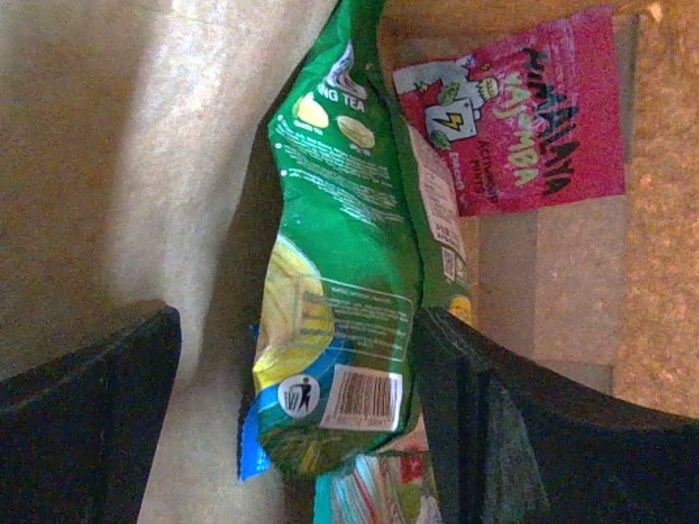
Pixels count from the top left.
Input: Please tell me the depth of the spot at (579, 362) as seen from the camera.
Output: about 28.9 cm
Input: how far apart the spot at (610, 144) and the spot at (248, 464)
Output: about 21.8 cm
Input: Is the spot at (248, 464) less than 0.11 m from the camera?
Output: no
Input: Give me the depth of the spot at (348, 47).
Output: about 18.7 cm
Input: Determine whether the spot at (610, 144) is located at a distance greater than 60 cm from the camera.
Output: no
